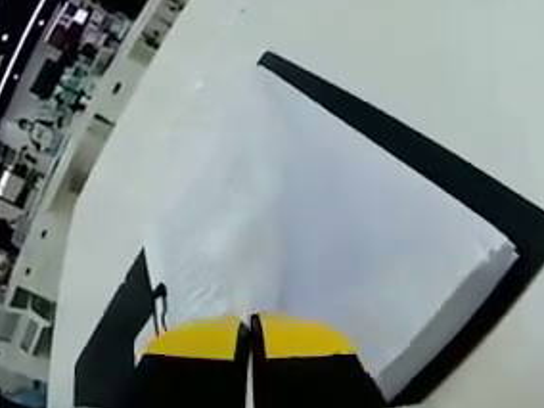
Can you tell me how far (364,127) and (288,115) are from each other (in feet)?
0.243

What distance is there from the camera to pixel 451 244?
13.6 cm

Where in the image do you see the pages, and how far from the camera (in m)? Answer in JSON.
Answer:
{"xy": [322, 217], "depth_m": 0.202}

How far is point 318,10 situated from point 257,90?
0.090 meters

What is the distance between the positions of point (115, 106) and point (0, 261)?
3410 mm

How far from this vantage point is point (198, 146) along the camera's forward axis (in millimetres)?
427

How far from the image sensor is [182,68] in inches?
26.12

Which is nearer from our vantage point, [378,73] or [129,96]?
[378,73]

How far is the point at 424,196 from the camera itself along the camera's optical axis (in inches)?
6.09

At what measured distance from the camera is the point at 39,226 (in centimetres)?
254.5

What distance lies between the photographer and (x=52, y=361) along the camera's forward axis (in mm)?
644

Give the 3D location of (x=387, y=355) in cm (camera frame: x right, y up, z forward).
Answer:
(4.3, -5.6, 13.8)

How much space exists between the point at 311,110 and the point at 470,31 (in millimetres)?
112

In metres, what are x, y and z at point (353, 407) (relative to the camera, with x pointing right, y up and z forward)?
(0.016, -0.040, 0.071)

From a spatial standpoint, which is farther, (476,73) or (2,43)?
(2,43)

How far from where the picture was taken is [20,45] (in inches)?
201.02

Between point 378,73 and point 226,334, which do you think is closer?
point 226,334

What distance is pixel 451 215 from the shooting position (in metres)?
0.141
